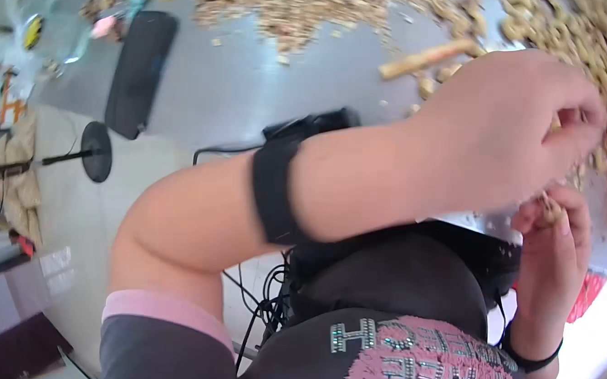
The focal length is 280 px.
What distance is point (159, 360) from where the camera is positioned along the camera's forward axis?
0.400ft

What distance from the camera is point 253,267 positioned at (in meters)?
1.07

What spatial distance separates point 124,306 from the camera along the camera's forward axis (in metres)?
0.13

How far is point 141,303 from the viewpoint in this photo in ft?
0.43

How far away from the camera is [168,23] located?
0.27 meters

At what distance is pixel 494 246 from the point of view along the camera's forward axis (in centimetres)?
32.7

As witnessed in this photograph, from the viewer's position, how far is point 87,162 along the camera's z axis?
1.26 meters

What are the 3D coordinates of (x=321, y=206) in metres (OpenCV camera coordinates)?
(0.008, 0.008, 0.128)

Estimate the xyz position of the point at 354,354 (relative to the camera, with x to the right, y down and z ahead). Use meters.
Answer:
(0.038, 0.121, 0.178)

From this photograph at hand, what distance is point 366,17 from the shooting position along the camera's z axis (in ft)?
0.70

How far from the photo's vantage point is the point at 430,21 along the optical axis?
0.20m

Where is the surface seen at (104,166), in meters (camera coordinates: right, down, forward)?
(-1.072, -0.118, 1.237)
